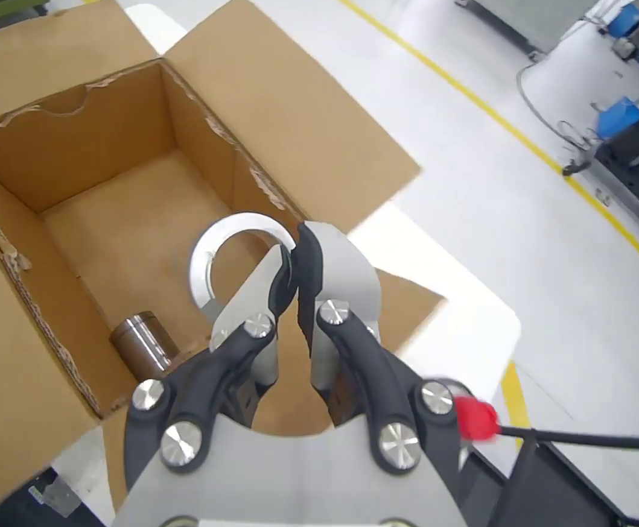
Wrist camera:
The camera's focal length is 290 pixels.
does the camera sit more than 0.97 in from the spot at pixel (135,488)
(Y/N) Y
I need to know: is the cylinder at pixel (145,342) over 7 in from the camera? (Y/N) Y
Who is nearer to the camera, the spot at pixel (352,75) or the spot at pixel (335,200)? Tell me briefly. The closer one is the spot at pixel (335,200).
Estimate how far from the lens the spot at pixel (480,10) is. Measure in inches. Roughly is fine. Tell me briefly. Depth: 102 in.
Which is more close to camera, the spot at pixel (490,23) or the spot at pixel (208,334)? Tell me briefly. The spot at pixel (208,334) is the nearer one.
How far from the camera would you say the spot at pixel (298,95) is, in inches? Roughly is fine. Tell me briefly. About 12 in from the camera.
